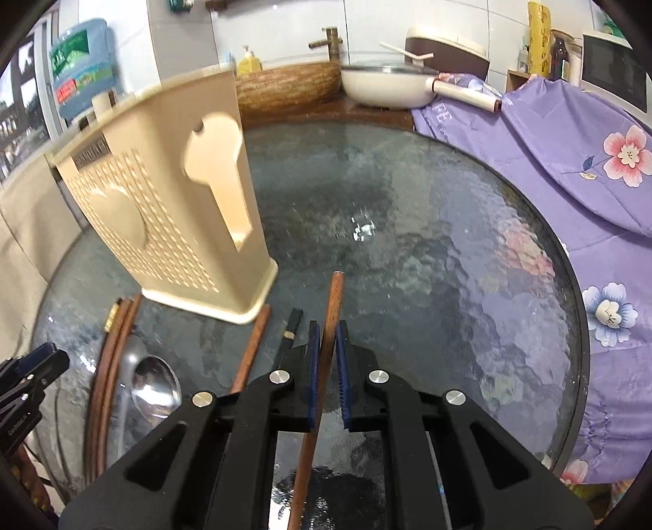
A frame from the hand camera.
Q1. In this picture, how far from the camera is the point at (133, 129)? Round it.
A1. 7 centimetres

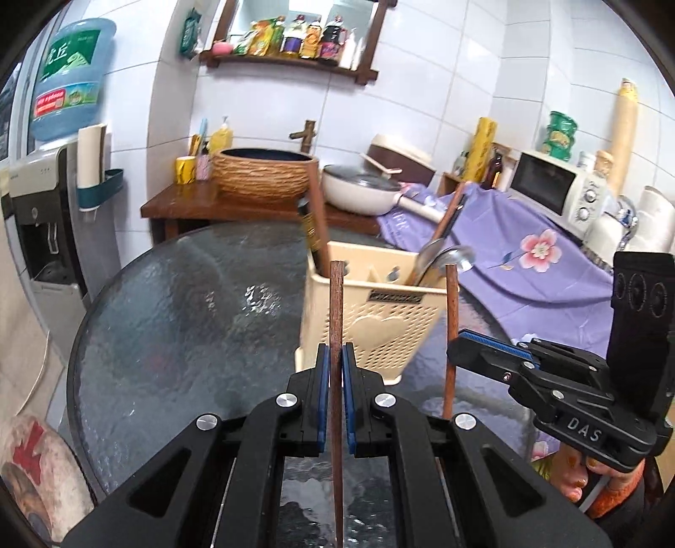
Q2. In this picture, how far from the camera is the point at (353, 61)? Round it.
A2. 78 centimetres

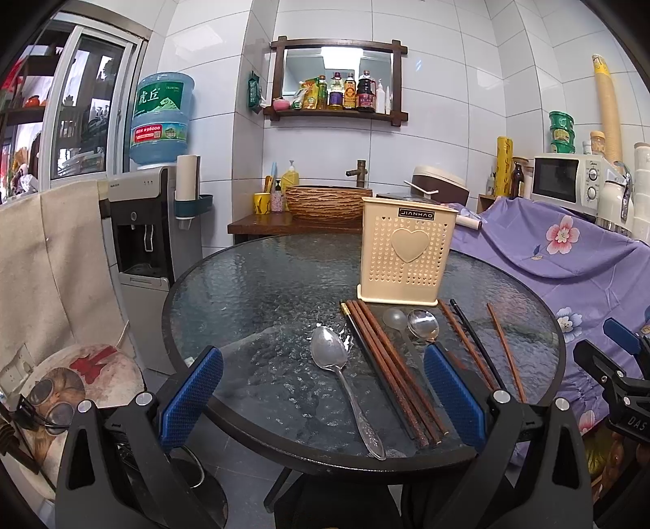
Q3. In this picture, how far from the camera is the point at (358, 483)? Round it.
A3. 14 centimetres

